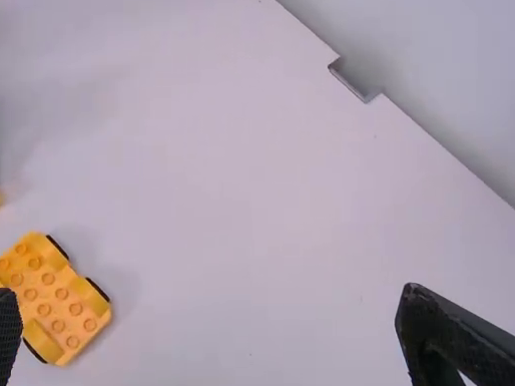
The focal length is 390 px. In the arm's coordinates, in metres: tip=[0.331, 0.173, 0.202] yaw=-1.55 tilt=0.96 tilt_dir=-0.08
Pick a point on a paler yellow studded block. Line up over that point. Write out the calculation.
Paler yellow studded block: pixel (64, 307)
Spot straight below the gripper: (163, 356)
Gap right in the image ≈ -0.074 m
Gap up in the image ≈ 0.031 m
Image right, in the arm's axes = (cos(yaw), sin(yaw)) = (cos(-1.55), sin(-1.55)) = (0.021, -1.000)
Image up, in the arm's axes = (-sin(yaw), cos(yaw)) = (1.000, 0.021)
Move = gap right × image right + gap up × image up = -0.074 × (0.021, -1.000) + 0.031 × (1.000, 0.021) = (0.029, 0.075) m
New position = tip + move = (0.331, 0.173) + (0.029, 0.075) = (0.360, 0.248) m
Distance to move = √(0.029² + 0.075²) = 0.080 m
Lined up before moving (within 0.02 m)? 0.080 ≥ 0.02, so no
